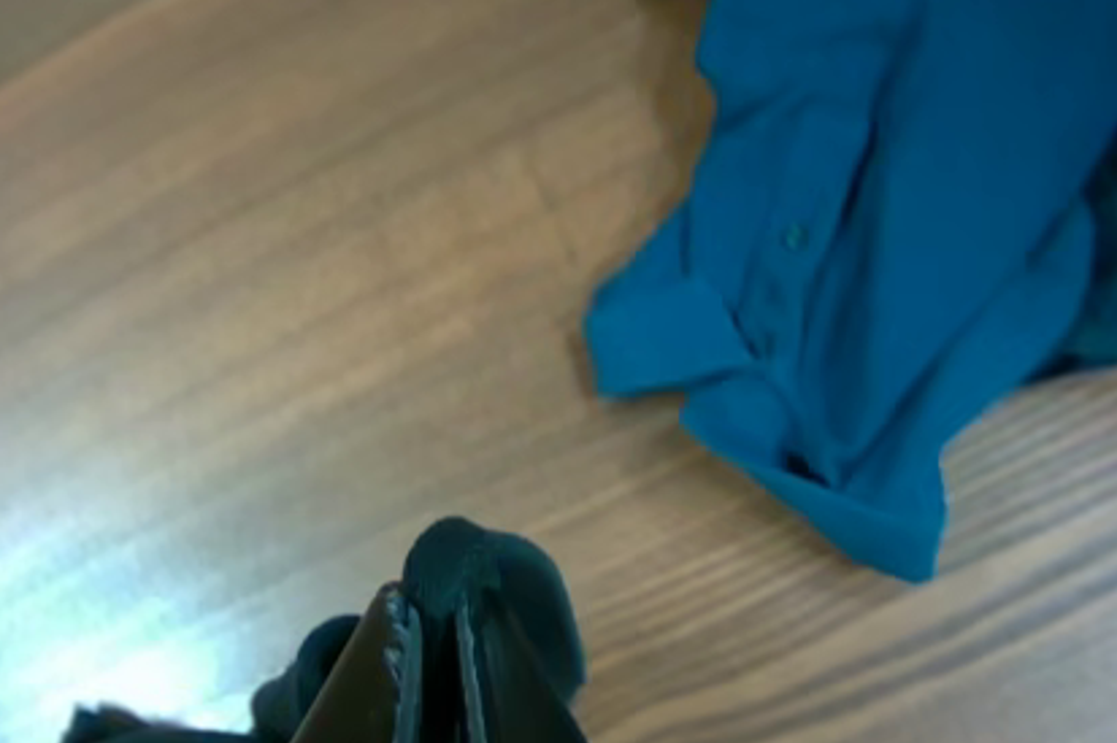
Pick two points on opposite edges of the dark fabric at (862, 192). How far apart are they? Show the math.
Real size ~ 19.3 cm
Edges: (717, 113), (1077, 311)
Size in the image = sqrt((1077 - 717)**2 + (311 - 113)**2) = 411 px
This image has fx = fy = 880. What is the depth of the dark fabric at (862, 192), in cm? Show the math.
Depth = focal length * real size / size in the image = 880 * 19.3 / 411 = 41.3 cm
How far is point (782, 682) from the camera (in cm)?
41.6
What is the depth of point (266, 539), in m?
0.511
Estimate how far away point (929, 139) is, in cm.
40.9
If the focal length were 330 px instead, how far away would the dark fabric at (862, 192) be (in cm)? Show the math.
Depth = focal length * real size / size in the image = 330 * 19.3 / 411 = 15.5 cm
